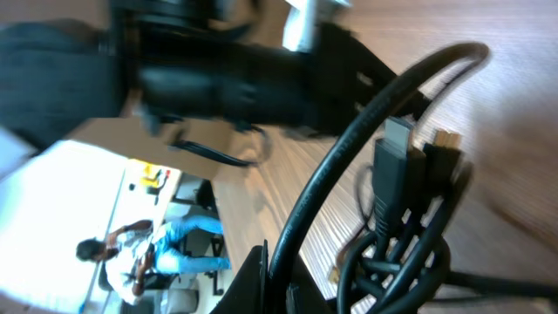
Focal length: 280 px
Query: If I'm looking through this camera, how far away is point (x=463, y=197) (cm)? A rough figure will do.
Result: Roughly 24cm
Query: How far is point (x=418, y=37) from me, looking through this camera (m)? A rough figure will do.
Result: Roughly 0.32m
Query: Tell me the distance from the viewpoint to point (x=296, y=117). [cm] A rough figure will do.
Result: Roughly 19cm
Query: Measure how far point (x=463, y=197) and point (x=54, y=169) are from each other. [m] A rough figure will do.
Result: Roughly 2.99m
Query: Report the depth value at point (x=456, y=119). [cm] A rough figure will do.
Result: Roughly 26cm
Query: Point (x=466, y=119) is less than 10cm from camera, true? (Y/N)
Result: N
